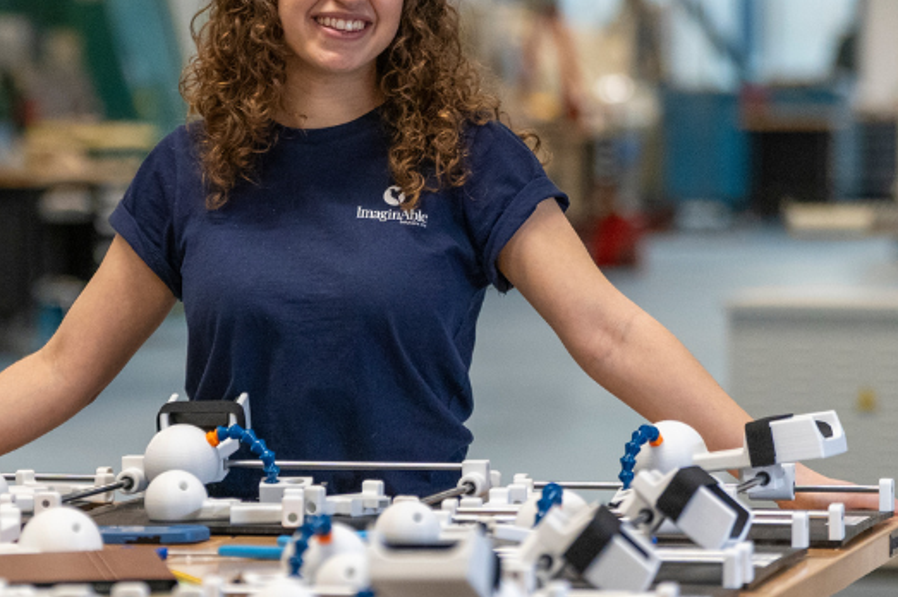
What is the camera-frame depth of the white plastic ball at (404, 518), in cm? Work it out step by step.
Edge pixels: (374, 527), (441, 527)
Actual size across the view ≈ 6.0 cm
Size in pixels = 441 − 374 = 67 px
Focal length ≈ 4230 px
Distance = focal length × actual size / size in pixels = 4230 × 6.0 / 67 = 378.8 cm
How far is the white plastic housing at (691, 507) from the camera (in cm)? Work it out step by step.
Edge pixels: (640, 472), (746, 533)
Actual size across the view ≈ 11.3 cm
Size in pixels = √((746 − 640)² + (533 − 472)²) = 122 px
Distance = focal length × actual size / size in pixels = 4230 × 11.3 / 122 = 391.8 cm
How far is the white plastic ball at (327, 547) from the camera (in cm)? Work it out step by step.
Edge pixels: (283, 548), (366, 548)
Actual size across the view ≈ 7.4 cm
Size in pixels = 366 − 283 = 83 px
Distance = focal length × actual size / size in pixels = 4230 × 7.4 / 83 = 377.1 cm
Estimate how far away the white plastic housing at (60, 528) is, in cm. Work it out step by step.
Edge pixels: (17, 543), (103, 543)
Actual size across the view ≈ 8.1 cm
Size in pixels = 103 − 17 = 86 px
Distance = focal length × actual size / size in pixels = 4230 × 8.1 / 86 = 398.4 cm
